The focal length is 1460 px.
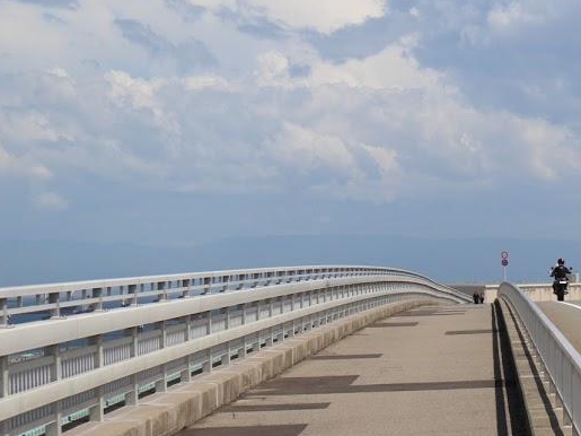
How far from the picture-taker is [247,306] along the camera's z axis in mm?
19340

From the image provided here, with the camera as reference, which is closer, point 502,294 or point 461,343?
point 461,343

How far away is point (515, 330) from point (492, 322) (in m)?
11.4

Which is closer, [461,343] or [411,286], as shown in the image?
[461,343]

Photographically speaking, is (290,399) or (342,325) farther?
(342,325)

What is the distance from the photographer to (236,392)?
16804 millimetres

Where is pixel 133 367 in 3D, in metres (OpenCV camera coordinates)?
(-1.33, 1.27, 12.51)

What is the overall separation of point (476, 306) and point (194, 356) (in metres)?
35.7

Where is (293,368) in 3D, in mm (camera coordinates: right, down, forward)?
(50, 2198, 21316)

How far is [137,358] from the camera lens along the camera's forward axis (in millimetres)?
12648

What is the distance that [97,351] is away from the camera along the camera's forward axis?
453 inches

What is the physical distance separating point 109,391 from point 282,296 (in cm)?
971

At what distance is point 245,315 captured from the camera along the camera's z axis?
62.4 ft

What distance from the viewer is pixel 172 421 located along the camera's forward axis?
523 inches

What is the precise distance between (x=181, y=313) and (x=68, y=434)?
3459 millimetres

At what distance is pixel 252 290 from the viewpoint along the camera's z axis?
18.6 meters

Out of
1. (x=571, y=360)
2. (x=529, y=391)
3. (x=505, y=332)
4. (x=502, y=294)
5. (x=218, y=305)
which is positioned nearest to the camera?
(x=571, y=360)

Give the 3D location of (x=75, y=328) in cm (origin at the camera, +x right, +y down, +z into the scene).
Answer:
(-156, 80, 1068)

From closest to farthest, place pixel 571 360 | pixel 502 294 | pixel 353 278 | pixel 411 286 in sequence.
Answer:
1. pixel 571 360
2. pixel 353 278
3. pixel 502 294
4. pixel 411 286

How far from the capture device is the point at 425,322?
36130mm

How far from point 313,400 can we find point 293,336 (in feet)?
22.8

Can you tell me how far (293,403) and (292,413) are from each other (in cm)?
101

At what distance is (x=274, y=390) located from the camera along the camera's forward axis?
1798 centimetres
